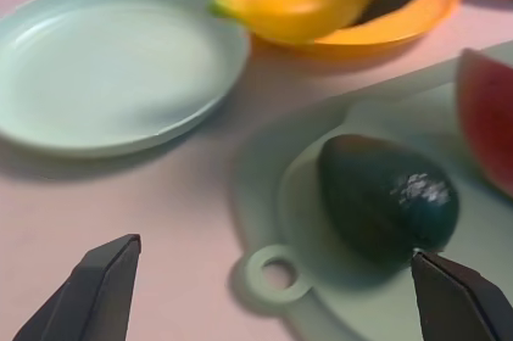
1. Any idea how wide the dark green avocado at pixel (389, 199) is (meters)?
0.068 m
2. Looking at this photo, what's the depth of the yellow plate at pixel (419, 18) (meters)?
0.365 m
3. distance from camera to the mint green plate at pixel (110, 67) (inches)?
14.7 in
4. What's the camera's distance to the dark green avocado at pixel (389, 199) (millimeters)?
215 mm
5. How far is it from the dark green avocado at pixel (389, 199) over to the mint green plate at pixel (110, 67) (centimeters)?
25.6 cm
